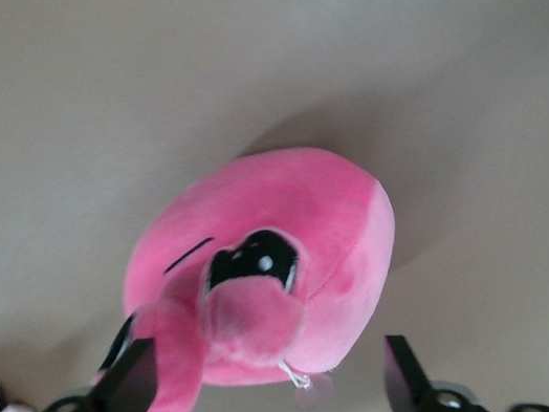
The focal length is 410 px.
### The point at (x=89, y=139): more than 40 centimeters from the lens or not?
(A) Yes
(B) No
(B)

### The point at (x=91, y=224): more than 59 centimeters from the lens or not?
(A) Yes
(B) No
(B)

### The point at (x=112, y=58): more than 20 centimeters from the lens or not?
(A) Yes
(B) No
(A)

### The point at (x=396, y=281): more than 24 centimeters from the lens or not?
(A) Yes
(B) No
(A)

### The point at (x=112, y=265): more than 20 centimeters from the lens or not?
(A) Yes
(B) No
(A)

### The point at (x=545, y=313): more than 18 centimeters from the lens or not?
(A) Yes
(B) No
(A)

